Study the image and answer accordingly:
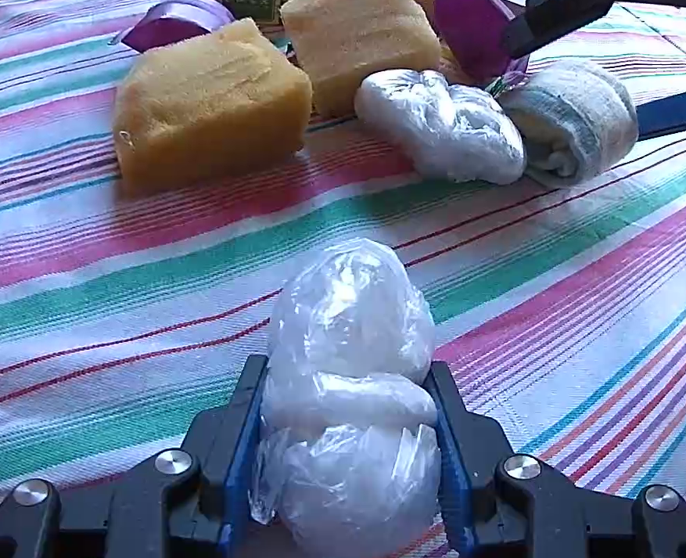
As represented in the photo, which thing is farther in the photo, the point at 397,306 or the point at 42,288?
the point at 42,288

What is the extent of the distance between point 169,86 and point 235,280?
0.077m

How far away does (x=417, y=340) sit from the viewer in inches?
4.34

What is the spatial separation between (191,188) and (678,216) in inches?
8.94

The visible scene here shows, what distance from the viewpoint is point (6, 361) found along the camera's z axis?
0.117m

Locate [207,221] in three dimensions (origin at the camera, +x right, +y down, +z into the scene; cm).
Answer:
(-4.7, -2.0, 16.0)

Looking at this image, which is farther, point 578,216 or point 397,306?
point 578,216

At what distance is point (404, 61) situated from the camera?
174 millimetres

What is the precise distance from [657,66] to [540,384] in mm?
364

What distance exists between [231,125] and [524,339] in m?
0.122

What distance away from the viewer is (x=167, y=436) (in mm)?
114

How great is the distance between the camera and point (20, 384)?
11.4 centimetres

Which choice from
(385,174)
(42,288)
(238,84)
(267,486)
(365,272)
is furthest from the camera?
(385,174)

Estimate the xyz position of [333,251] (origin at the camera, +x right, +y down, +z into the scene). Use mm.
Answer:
(-2, -7, 121)

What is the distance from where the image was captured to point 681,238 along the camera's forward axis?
18.7 cm

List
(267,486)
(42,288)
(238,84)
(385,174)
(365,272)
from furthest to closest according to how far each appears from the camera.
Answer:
(385,174) → (238,84) → (42,288) → (365,272) → (267,486)

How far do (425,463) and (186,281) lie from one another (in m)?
0.092

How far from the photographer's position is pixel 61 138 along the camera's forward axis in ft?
0.585

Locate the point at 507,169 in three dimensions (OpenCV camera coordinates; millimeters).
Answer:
(62, -41, 170)

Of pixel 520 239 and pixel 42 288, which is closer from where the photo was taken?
pixel 42 288

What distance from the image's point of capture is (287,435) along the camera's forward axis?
0.095 metres

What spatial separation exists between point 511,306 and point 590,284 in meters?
0.038

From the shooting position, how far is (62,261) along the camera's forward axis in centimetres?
14.2
